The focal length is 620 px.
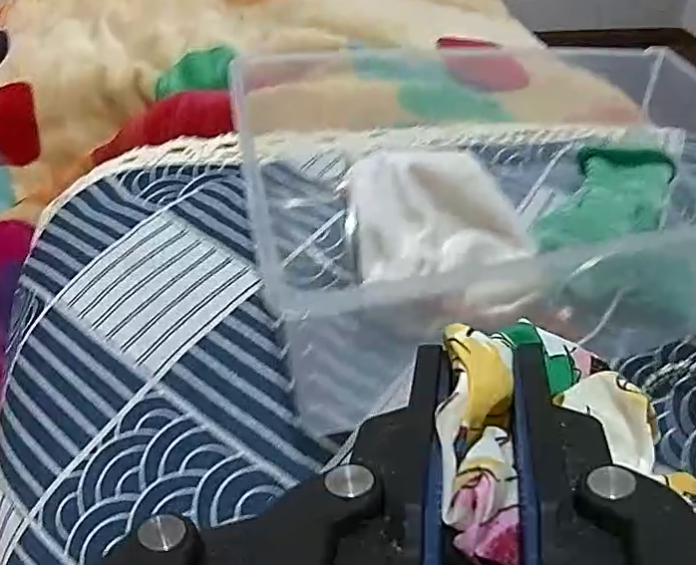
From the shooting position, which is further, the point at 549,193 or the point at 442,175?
the point at 549,193

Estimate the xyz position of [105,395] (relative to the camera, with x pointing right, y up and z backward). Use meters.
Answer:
(-0.095, -0.044, -0.221)

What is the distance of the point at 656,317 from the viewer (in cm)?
22.3

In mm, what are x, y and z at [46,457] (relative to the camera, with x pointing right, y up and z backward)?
(-114, -66, -201)

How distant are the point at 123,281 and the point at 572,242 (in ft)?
0.653

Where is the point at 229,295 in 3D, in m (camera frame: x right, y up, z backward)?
(-0.051, -0.006, -0.262)

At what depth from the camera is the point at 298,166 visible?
333 millimetres

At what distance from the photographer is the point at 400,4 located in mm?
687

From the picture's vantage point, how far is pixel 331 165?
33.5 cm

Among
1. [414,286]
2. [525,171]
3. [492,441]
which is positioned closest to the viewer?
[492,441]

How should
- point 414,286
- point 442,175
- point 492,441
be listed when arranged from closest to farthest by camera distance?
1. point 492,441
2. point 414,286
3. point 442,175

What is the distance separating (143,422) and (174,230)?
0.351 feet

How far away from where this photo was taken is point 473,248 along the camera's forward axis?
9.22 inches

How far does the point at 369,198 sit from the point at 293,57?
0.277ft

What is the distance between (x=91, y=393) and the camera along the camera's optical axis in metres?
0.222

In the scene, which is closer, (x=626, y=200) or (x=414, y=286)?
(x=414, y=286)

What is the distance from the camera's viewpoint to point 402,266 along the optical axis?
0.744 feet

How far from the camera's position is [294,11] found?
0.629 metres

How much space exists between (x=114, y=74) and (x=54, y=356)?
435mm

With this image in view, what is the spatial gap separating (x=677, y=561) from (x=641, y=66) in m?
0.333

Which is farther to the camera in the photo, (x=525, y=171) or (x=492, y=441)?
(x=525, y=171)

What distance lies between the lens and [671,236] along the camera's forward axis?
187 mm

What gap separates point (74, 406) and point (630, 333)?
8.66 inches
